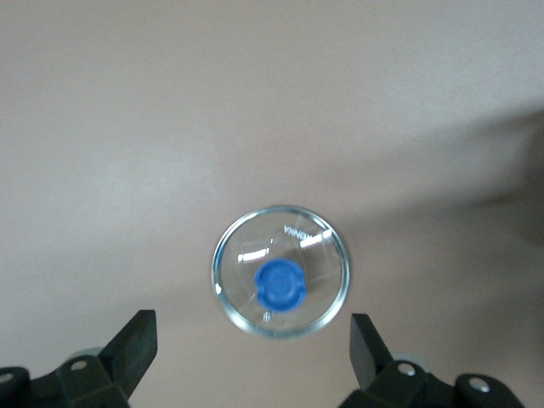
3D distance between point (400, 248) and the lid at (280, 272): 15.7cm
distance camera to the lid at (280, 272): 37.3cm
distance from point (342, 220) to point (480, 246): 17.5cm
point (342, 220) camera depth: 41.1cm
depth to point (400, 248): 41.1cm
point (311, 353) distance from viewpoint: 43.2cm
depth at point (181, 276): 42.8cm
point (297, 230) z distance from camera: 41.4cm
